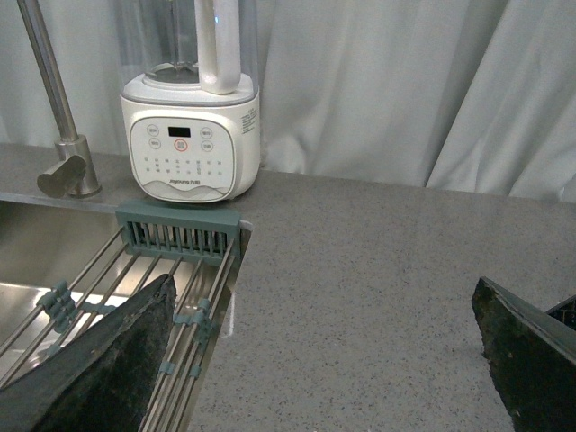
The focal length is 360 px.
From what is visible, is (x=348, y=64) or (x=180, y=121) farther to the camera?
(x=348, y=64)

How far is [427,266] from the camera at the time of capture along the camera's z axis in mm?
488

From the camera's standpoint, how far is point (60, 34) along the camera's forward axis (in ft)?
1.96

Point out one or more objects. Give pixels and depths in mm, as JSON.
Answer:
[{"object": "tap", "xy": [64, 161], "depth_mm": 518}, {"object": "grey drying rack", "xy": [180, 233], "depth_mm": 567}, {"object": "white blender", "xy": [194, 136], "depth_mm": 486}, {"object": "sink", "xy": [54, 261], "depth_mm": 625}]

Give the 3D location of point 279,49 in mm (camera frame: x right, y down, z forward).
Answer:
(-14, -286, 598)

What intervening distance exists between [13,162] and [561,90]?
95.0 centimetres

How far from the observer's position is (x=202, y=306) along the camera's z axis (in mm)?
445

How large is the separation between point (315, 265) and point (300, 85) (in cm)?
33.6

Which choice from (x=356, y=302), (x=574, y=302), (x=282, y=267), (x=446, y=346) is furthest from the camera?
(x=282, y=267)

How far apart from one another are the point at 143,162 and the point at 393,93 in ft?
1.33

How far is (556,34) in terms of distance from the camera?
0.54 m

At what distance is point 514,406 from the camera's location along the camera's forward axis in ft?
0.27

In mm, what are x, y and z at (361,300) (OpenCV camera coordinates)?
(88, 94, 428)

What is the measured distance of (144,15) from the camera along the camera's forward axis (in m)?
0.49

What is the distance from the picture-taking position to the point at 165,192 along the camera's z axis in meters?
0.53

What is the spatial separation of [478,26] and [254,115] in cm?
36.2

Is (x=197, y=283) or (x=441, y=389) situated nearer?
(x=441, y=389)

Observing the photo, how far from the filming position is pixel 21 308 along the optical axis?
594 millimetres
